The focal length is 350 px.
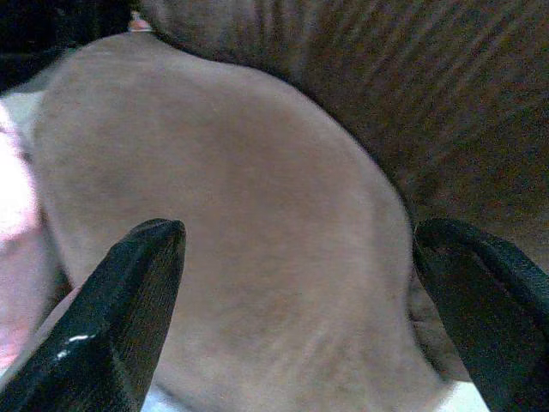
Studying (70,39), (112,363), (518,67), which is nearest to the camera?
(112,363)

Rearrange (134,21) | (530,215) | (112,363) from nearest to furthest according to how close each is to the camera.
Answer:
(112,363) < (530,215) < (134,21)

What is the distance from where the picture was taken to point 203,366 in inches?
14.16

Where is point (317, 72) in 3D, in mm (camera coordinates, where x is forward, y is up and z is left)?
(659, 248, -84)

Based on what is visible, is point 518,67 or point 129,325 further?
point 518,67

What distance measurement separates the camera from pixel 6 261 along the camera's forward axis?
15.65 inches

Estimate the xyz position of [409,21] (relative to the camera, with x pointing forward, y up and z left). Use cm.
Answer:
(55.7, 29.3, -22.0)

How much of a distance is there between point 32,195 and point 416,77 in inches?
23.03

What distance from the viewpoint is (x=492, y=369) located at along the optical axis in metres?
0.07

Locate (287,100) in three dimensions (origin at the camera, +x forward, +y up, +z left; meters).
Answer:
(0.647, 0.190, -0.026)

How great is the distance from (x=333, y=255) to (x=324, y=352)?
123mm

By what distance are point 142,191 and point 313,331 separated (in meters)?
0.26

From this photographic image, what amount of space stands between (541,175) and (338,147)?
0.970 ft

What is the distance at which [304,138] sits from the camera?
582mm

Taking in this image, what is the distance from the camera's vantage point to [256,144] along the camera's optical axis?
0.52 m

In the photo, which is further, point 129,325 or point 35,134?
point 35,134

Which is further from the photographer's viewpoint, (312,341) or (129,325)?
(312,341)

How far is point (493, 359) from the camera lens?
7.2 cm

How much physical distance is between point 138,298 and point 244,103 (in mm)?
550

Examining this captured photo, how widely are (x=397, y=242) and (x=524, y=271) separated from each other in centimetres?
49.5

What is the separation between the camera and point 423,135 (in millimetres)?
559

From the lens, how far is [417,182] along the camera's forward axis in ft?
1.87

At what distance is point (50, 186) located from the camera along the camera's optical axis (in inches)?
16.83
